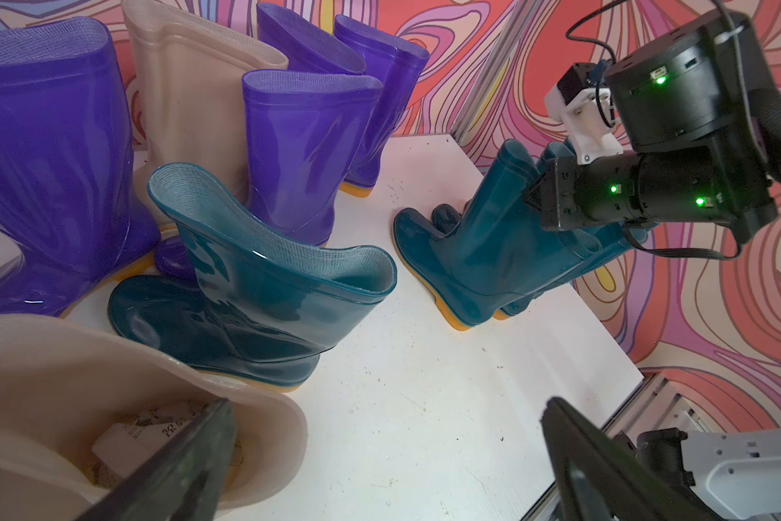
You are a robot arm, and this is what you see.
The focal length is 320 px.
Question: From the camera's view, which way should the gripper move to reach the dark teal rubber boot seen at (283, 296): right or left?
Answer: left

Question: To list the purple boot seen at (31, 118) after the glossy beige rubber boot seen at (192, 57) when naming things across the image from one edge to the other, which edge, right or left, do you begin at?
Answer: right

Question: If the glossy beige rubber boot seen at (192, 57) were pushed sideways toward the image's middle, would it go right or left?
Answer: right

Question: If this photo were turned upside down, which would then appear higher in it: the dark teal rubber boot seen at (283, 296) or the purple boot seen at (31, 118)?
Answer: the dark teal rubber boot

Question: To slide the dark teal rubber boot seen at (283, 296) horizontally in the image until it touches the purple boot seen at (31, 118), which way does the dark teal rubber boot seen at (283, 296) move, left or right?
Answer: left

